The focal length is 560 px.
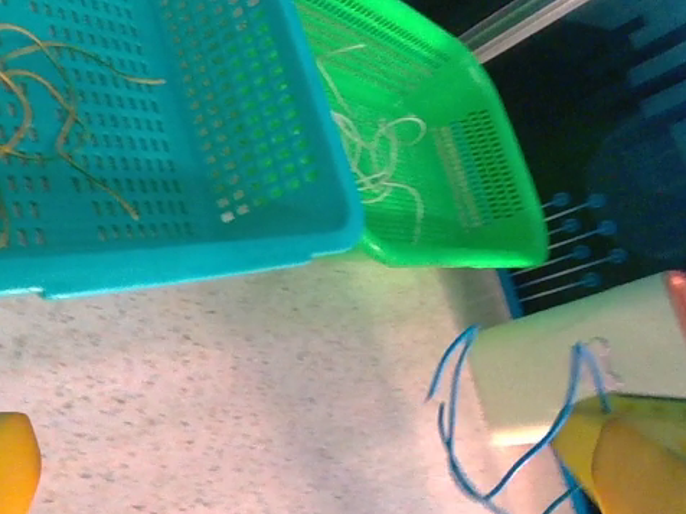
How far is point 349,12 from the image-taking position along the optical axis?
50.2 cm

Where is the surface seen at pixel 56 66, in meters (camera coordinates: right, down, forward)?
(-0.174, -0.116, 0.325)

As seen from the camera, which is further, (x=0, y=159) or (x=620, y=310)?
(x=620, y=310)

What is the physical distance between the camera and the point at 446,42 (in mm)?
603

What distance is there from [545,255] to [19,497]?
575mm

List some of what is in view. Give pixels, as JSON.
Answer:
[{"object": "blue cable", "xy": [487, 496]}]

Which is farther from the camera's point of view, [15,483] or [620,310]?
[620,310]

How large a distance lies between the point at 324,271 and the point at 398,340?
103 mm

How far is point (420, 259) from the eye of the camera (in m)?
0.396

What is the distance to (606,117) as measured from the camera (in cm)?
71.8

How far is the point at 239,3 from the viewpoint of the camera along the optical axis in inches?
14.37

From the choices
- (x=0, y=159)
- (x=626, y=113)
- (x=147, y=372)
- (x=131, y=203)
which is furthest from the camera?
(x=626, y=113)

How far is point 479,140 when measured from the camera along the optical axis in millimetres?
664

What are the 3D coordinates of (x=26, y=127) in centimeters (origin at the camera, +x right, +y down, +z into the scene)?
(-17.7, -7.2, 29.9)

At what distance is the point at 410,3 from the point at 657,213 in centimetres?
39.6

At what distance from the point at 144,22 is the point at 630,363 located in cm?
48.1

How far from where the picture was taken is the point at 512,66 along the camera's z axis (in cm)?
79.9

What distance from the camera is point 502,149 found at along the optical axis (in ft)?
2.124
